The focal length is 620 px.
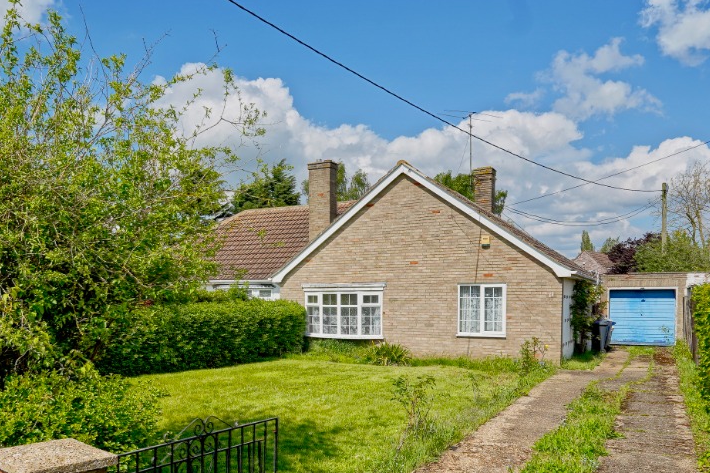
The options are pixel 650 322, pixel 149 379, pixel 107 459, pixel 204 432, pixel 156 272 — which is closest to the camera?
pixel 107 459

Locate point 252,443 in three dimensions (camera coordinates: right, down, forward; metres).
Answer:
(-0.86, 1.73, 4.90)

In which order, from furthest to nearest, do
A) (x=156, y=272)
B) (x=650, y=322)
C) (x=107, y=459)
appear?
(x=650, y=322) → (x=156, y=272) → (x=107, y=459)

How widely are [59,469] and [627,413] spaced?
11156 mm

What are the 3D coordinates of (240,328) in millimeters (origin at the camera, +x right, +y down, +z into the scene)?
(-3467, 2791, 17946)

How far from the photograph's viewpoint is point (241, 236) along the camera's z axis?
26.0m

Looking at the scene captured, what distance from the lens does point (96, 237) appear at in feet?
19.7

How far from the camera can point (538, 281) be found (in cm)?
1835

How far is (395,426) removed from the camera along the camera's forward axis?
32.6 ft

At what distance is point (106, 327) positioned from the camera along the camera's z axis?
6.10m

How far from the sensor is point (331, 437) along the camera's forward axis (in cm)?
910

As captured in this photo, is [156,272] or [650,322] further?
[650,322]

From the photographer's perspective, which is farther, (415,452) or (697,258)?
(697,258)

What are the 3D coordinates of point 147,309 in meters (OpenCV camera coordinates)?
(-2.30, 0.82, 6.55)

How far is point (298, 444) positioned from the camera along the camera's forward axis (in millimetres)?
8566

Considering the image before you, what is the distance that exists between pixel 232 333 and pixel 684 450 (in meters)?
11.9

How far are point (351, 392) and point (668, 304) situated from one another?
18.6 m

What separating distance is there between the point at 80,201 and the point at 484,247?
14.5 meters

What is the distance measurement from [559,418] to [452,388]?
3484mm

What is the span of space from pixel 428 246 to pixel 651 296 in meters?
12.7

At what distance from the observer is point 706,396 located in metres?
10.0

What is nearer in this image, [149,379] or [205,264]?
[205,264]

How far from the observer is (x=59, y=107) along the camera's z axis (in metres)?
6.36
